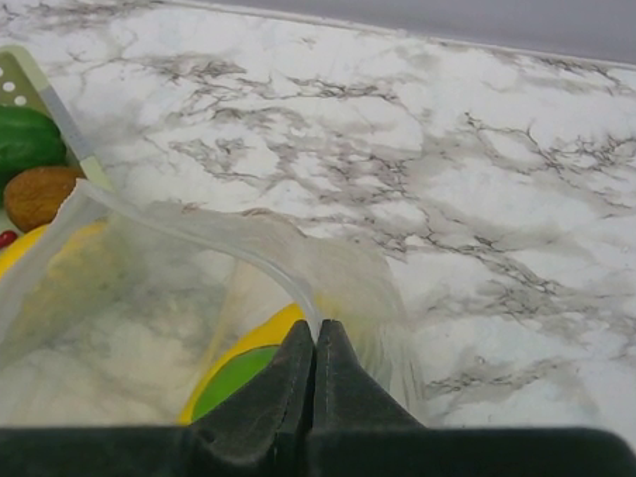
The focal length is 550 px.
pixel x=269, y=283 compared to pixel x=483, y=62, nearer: Pixel x=269, y=283.
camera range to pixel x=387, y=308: 0.395 metres.
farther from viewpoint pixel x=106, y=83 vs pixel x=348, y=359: Pixel x=106, y=83.
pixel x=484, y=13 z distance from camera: 0.500 metres.
